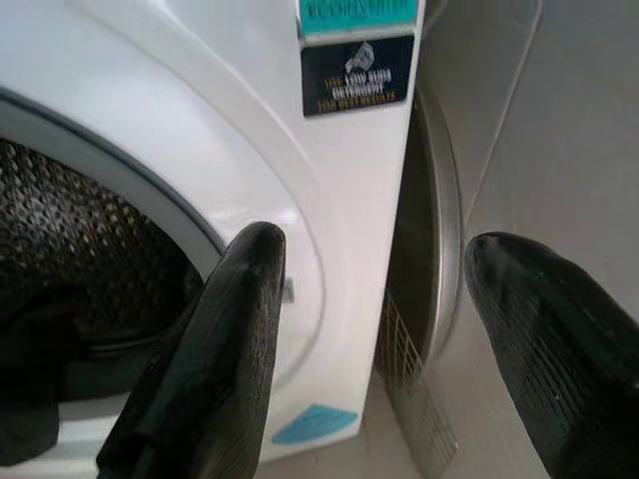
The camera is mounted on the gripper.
So how much further back is the surface at (415,39) than the surface at (267,338), then?
(A) 5 cm
(B) 16 cm
(C) 3 cm
(D) 9 cm
D
How much farther away does the surface at (444,437) sit than the surface at (479,222)?
(A) 65 cm
(B) 22 cm
(C) 13 cm
(D) 38 cm
C
I want to know how far the surface at (353,415) is from the camera.
(A) 46 cm
(B) 92 cm
A
What's the z-distance of the surface at (449,196) from the camera?
(A) 16 cm
(B) 8 cm
(C) 34 cm
C
Now find how far the surface at (449,196) is from the surface at (479,222).
(A) 3 cm
(B) 2 cm
A
Tell me the distance from the camera to the surface at (346,290).
(A) 4 cm
(B) 28 cm
(C) 15 cm
(D) 8 cm
B
